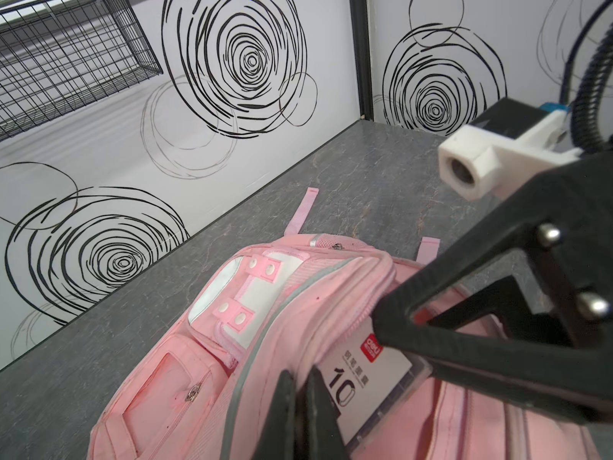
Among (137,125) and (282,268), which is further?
(137,125)

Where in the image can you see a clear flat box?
(369, 378)

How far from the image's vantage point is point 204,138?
0.576 m

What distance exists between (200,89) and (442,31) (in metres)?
0.522

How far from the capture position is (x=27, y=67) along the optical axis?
369 mm

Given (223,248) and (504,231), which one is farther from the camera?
(223,248)

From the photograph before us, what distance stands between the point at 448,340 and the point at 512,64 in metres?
0.621

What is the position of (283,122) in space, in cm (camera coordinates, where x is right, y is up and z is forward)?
(-6.1, 26.1, 67.1)

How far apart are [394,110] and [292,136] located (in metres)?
0.307

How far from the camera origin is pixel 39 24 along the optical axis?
35.8 cm

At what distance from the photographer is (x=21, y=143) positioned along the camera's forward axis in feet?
1.354

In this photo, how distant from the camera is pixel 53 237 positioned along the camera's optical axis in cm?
48.3

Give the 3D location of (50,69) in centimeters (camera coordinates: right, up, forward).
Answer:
(-38.6, 22.6, 38.3)

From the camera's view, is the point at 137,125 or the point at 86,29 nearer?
the point at 86,29

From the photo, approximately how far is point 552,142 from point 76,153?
63.7 cm

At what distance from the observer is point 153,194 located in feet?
1.828

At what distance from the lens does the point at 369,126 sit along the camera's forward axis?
28.68 inches

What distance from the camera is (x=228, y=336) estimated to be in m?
0.270
